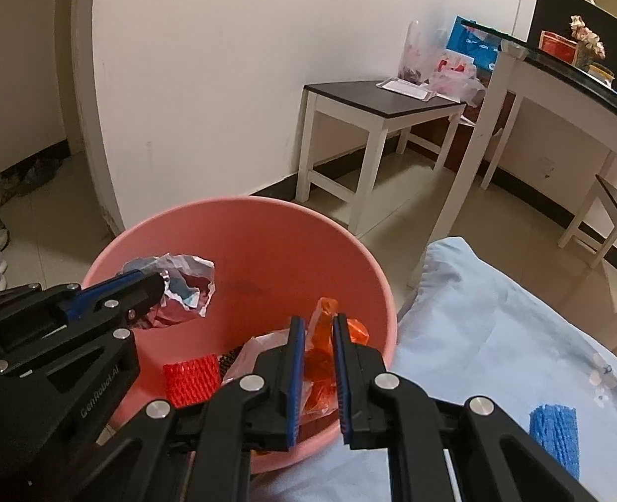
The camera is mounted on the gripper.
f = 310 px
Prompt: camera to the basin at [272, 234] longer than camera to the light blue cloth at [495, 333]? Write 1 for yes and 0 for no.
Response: 1

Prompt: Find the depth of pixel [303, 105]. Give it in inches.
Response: 37.2 in.

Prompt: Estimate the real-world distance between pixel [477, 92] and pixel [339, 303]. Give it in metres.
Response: 1.483 m.

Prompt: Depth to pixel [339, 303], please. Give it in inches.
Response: 10.0 in.

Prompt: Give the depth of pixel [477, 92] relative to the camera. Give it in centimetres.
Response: 119.3 cm.

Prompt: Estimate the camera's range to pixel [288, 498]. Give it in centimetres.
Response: 12.7 cm.

